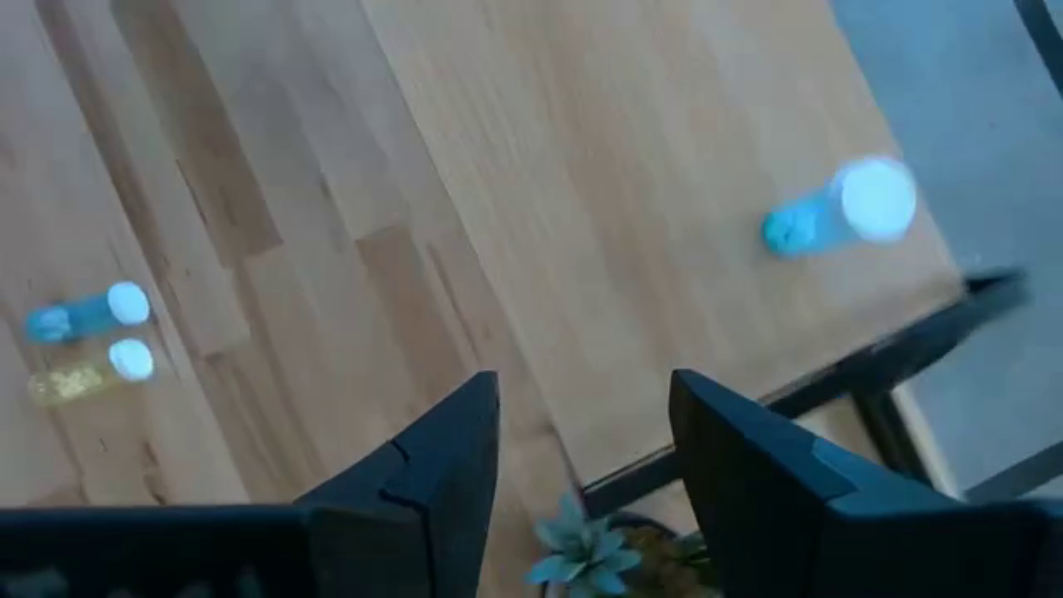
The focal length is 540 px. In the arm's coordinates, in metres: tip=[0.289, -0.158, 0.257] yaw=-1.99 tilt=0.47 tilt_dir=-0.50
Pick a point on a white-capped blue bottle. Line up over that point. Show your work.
White-capped blue bottle: pixel (72, 321)
Going straight down, the gripper lands at: (556, 374)
Gap right in the picture ≈ -0.304 m
Gap up in the picture ≈ 0.030 m
Picture right, in the arm's axes = (cos(yaw), sin(yaw)) = (cos(-1.99), sin(-1.99)) = (-0.407, -0.913)
Picture up, in the arm's axes = (-sin(yaw), cos(yaw)) = (0.913, -0.407)
Move = gap right × picture right + gap up × picture up = -0.304 × (-0.407, -0.913) + 0.030 × (0.913, -0.407) = (0.151, 0.265) m
Target = tip + move = (0.289, -0.158) + (0.151, 0.265) = (0.440, 0.107) m
Distance to move = √(0.151² + 0.265²) = 0.305 m
Already lined up (within 0.02 m)? 0.305 ≥ 0.02, so no
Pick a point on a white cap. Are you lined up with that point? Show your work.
White cap: pixel (130, 354)
Going straight down, the gripper lands at: (556, 374)
Gap right in the picture ≈ -0.265 m
Gap up in the picture ≈ 0.009 m
Picture right, in the arm's axes = (cos(yaw), sin(yaw)) = (cos(-1.99), sin(-1.99)) = (-0.407, -0.913)
Picture up, in the arm's axes = (-sin(yaw), cos(yaw)) = (0.913, -0.407)
Move = gap right × picture right + gap up × picture up = -0.265 × (-0.407, -0.913) + 0.009 × (0.913, -0.407) = (0.116, 0.238) m
Target = tip + move = (0.289, -0.158) + (0.116, 0.238) = (0.405, 0.080) m
Distance to move = √(0.116² + 0.238²) = 0.265 m
Lined up (within 0.02 m)? 0.265 ≥ 0.02, so no
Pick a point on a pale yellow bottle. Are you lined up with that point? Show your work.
Pale yellow bottle: pixel (83, 379)
Going straight down, the gripper lands at: (556, 374)
Gap right in the picture ≈ -0.306 m
Gap up in the picture ≈ -0.007 m
Picture right, in the arm's axes = (cos(yaw), sin(yaw)) = (cos(-1.99), sin(-1.99)) = (-0.407, -0.913)
Picture up, in the arm's axes = (-sin(yaw), cos(yaw)) = (0.913, -0.407)
Move = gap right × picture right + gap up × picture up = -0.306 × (-0.407, -0.913) + (-0.007) × (0.913, -0.407) = (0.118, 0.282) m
Target = tip + move = (0.289, -0.158) + (0.118, 0.282) = (0.407, 0.124) m
Distance to move = √(0.118² + 0.282²) = 0.306 m
Lined up (within 0.02 m)? 0.306 ≥ 0.02, so no
